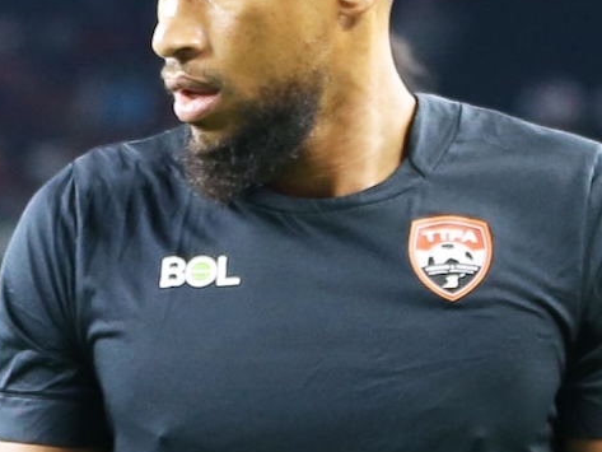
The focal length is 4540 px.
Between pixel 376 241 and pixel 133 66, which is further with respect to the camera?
pixel 133 66

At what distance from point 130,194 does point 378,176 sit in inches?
11.2

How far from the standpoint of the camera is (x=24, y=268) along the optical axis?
503cm

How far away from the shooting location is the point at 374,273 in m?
4.94

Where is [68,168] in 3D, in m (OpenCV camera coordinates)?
(-0.27, -0.07, 5.20)

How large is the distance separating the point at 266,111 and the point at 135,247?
0.21 m

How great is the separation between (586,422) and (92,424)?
0.54 m

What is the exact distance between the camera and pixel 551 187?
5122 millimetres

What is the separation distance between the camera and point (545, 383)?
4893 millimetres

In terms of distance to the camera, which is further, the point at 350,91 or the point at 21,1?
the point at 21,1

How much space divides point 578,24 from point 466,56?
1.61 metres

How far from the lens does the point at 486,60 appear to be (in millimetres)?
57502

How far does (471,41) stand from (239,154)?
5299cm

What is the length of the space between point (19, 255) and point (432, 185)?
471 millimetres

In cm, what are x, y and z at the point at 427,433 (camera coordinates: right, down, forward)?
(13, 22, 479)

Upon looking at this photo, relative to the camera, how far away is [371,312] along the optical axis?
4.88 m

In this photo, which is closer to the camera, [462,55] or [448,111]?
[448,111]

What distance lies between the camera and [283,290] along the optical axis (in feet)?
16.1

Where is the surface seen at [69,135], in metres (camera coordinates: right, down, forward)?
(-2.84, -1.11, 55.62)

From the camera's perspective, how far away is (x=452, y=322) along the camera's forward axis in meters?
4.87

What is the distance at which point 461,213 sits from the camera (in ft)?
16.6
